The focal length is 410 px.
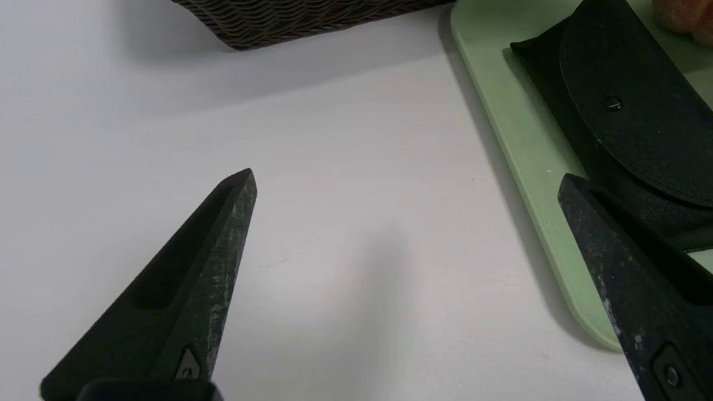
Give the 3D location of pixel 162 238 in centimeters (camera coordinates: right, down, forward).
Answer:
(-12.0, 2.4, 25.7)

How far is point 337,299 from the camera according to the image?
0.228 m

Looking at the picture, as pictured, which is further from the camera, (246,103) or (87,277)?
(246,103)

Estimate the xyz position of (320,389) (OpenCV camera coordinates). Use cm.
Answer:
(-1.8, 9.6, 20.9)

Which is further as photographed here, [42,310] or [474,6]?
[474,6]

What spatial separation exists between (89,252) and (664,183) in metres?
0.330

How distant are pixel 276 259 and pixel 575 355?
168 millimetres

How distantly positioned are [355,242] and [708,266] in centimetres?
19.3

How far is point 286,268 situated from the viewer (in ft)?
0.785

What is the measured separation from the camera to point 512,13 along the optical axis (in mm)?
302

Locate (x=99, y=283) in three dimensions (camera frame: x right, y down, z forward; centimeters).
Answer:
(-15.3, 4.9, 24.8)

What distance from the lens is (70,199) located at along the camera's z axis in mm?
277

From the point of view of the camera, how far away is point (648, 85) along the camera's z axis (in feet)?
0.723

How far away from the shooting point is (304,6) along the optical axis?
0.281m

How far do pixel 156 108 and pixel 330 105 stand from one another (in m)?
0.129

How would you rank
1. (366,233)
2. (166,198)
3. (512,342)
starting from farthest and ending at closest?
(166,198) → (366,233) → (512,342)

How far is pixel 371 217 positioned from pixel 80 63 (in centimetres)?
27.3

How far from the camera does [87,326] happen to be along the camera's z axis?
0.780 ft

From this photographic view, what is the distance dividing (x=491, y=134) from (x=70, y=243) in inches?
10.88

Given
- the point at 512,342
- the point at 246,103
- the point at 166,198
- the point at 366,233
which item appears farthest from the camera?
the point at 246,103

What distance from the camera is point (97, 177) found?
11.10 inches

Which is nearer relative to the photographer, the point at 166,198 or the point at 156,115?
the point at 166,198

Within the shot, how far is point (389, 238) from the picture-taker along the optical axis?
0.240 meters
